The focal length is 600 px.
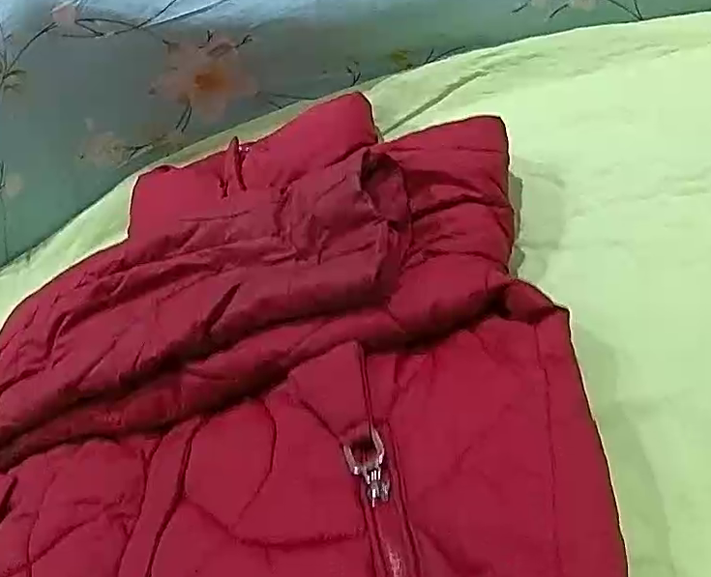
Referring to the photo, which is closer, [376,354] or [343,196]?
[376,354]

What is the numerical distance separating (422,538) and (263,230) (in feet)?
0.770

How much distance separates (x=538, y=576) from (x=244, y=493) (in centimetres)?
15.2

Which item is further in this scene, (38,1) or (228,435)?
(38,1)

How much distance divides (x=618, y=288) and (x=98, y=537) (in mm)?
325

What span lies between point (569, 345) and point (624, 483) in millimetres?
67

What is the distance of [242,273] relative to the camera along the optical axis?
1.171 feet

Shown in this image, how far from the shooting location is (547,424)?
0.209m

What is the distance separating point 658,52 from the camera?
49.4 centimetres

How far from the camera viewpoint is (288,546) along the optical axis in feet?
0.735

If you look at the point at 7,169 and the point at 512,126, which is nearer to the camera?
the point at 512,126

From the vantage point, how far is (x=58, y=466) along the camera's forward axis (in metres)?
0.356

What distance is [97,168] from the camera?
2.177ft

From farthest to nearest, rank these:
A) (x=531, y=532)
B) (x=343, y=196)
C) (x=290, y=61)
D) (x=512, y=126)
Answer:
1. (x=290, y=61)
2. (x=512, y=126)
3. (x=343, y=196)
4. (x=531, y=532)

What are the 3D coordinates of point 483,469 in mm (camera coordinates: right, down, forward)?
(48, 65, 208)

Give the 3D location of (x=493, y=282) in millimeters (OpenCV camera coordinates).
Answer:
(69, -5, 294)

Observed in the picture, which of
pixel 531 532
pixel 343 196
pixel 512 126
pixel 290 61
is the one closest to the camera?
pixel 531 532

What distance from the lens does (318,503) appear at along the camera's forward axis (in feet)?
0.779

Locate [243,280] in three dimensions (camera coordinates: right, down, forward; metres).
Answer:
(-0.065, -0.006, 0.346)

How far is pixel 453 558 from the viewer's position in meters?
0.186

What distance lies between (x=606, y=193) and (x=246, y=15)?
1.270 feet

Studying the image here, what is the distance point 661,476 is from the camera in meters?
0.205

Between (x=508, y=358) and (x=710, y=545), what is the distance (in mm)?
117
